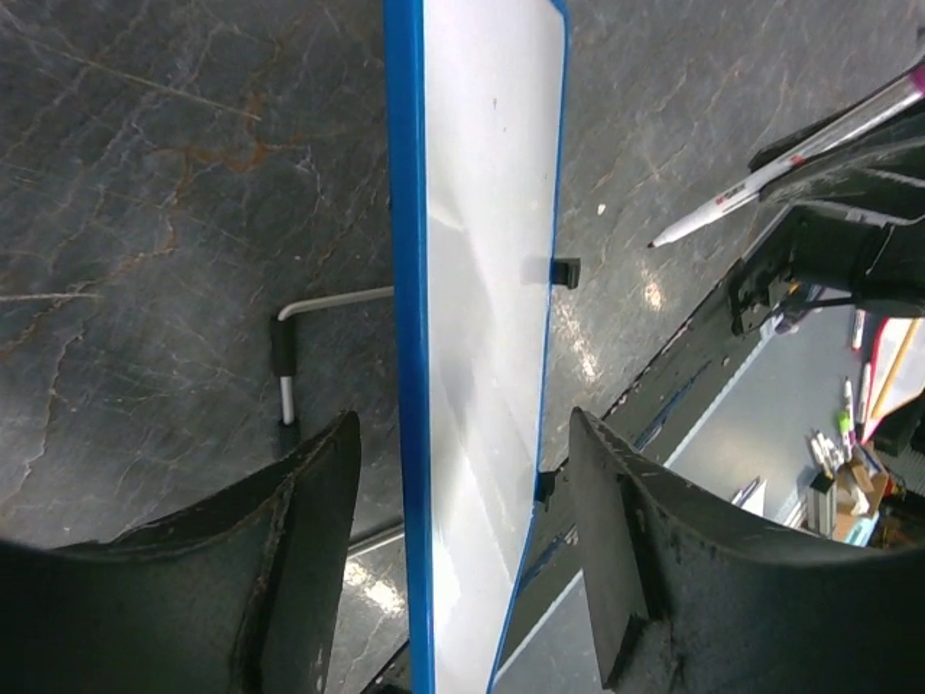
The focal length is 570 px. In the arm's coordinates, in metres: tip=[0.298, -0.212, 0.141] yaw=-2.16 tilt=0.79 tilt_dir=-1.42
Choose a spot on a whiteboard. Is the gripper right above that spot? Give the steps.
Whiteboard: pixel (473, 65)
Going straight down, the gripper lands at: (458, 419)
Offset right in the image ≈ 0.006 m
Offset up in the image ≈ 0.085 m
Image right, in the arm's axes = (cos(yaw), sin(yaw)) = (cos(-2.16), sin(-2.16)) = (-0.556, -0.831)
Image up, in the arm's axes = (-sin(yaw), cos(yaw)) = (0.831, -0.556)
Move = offset right × image right + offset up × image up = 0.006 × (-0.556, -0.831) + 0.085 × (0.831, -0.556) = (0.067, -0.052) m
Target = tip + move = (0.298, -0.212) + (0.067, -0.052) = (0.365, -0.264) m
Distance to move = √(0.067² + (-0.052)²) = 0.085 m
Lined up (within 0.02 m)? 0.085 ≥ 0.02, so no
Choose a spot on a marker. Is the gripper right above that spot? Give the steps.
Marker: pixel (904, 93)
Going straight down, the gripper lands at: (458, 419)
Offset right in the image ≈ 0.210 m
Offset up in the image ≈ 0.085 m
Image right, in the arm's axes = (cos(yaw), sin(yaw)) = (cos(-2.16), sin(-2.16)) = (-0.556, -0.831)
Image up, in the arm's axes = (-sin(yaw), cos(yaw)) = (0.831, -0.556)
Move = offset right × image right + offset up × image up = 0.210 × (-0.556, -0.831) + 0.085 × (0.831, -0.556) = (-0.046, -0.222) m
Target = tip + move = (0.298, -0.212) + (-0.046, -0.222) = (0.252, -0.434) m
Distance to move = √((-0.046)² + (-0.222)²) = 0.227 m
Lined up (within 0.02 m)? 0.227 ≥ 0.02, so no
